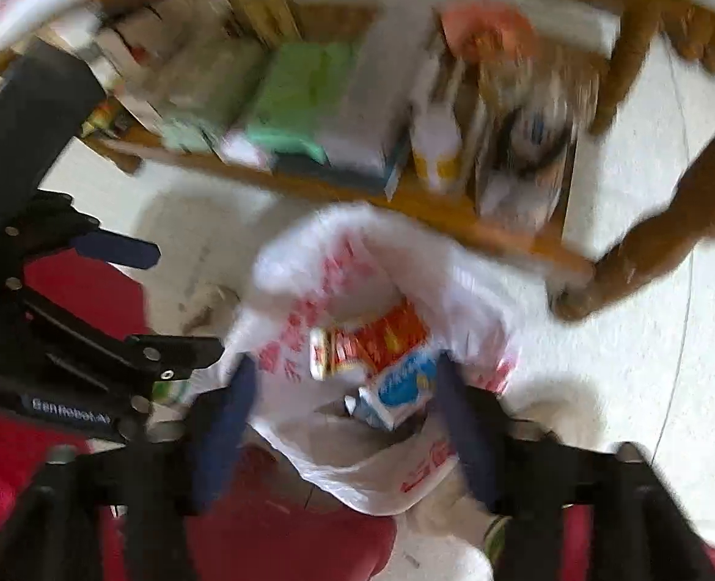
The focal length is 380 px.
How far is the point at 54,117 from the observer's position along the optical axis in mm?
60

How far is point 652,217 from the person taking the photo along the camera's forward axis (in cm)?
22.4

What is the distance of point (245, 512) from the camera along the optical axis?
1.110ft

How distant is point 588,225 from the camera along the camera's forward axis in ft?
1.65

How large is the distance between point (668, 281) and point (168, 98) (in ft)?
2.62

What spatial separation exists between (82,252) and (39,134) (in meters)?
0.12

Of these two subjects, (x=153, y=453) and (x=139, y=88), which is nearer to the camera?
(x=153, y=453)

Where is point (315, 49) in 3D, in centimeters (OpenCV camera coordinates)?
(-5.2, -29.7, 39.6)

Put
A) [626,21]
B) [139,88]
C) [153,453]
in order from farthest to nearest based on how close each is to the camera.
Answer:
[139,88]
[626,21]
[153,453]

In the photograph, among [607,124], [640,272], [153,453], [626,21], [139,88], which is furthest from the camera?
[607,124]

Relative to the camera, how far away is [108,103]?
18.70 inches

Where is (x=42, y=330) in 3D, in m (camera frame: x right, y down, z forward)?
(-0.103, 0.015, 0.091)

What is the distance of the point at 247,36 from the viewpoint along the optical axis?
42.7cm

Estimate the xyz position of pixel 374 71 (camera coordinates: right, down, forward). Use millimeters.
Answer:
(20, -239, 361)

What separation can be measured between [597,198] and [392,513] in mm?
544

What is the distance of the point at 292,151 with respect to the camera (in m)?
0.41

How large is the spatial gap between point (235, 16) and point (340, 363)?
49.0 cm

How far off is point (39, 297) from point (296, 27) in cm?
50.1

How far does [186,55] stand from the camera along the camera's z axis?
16.55 inches

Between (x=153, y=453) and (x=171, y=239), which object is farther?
(x=171, y=239)

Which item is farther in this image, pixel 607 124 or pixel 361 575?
pixel 607 124

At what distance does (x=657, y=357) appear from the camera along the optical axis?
1.430ft

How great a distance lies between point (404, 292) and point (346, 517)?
0.972 ft
